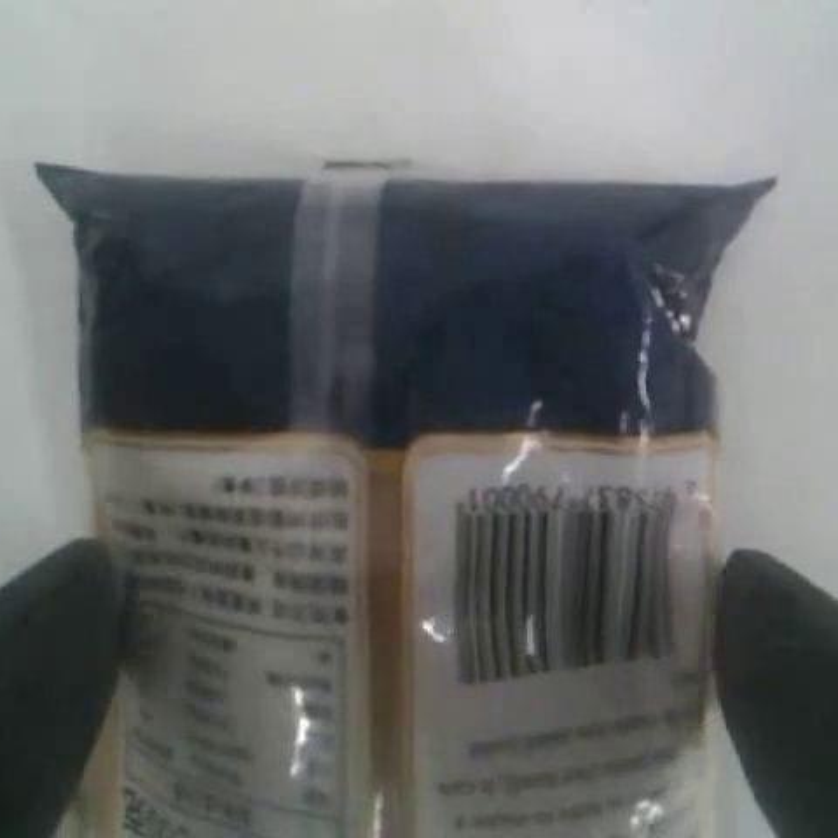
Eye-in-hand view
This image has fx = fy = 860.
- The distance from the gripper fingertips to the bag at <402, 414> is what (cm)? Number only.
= 3.2
